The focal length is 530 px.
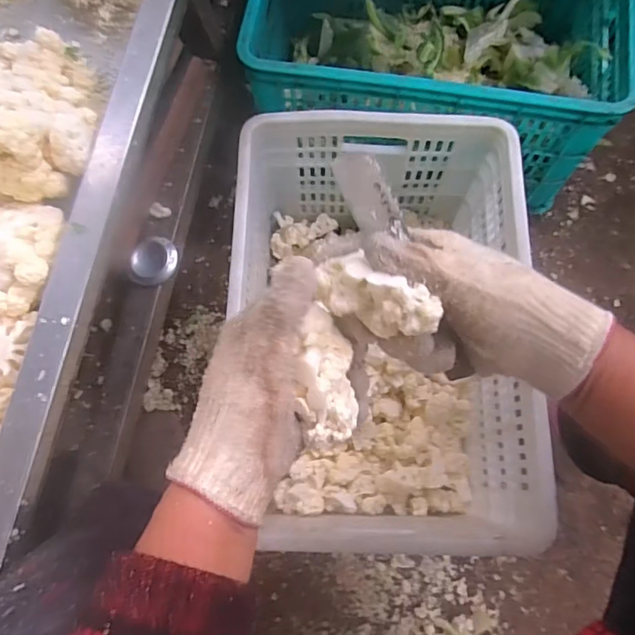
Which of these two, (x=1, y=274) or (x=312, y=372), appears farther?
(x=1, y=274)

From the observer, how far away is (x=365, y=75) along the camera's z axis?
0.693 meters

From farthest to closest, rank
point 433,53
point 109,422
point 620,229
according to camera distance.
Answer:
point 620,229 → point 433,53 → point 109,422

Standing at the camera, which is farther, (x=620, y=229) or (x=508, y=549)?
(x=620, y=229)

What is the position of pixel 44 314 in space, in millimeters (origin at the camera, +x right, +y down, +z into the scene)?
(-216, -2, 415)

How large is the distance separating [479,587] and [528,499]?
9.67 inches

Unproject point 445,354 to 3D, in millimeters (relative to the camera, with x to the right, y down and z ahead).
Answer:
(81, 24, 332)

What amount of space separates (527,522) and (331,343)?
0.381 m

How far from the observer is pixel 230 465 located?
0.287m

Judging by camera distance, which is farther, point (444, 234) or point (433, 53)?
point (433, 53)

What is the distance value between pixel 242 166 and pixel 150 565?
1.603ft

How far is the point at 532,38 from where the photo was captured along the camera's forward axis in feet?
2.838

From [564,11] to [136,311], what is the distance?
842mm

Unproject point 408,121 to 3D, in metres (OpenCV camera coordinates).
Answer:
(0.117, -0.250, 0.671)

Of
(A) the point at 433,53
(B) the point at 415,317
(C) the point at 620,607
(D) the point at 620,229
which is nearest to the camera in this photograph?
(B) the point at 415,317

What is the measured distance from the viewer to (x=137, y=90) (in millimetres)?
471

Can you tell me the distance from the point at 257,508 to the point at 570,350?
0.202m

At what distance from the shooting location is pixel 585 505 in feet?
2.521

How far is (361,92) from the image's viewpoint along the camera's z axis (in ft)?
2.327

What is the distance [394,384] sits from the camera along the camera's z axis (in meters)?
0.755

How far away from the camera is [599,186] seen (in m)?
0.917

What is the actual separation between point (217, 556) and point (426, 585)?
56.2 cm

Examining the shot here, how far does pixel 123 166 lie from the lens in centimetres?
45.6
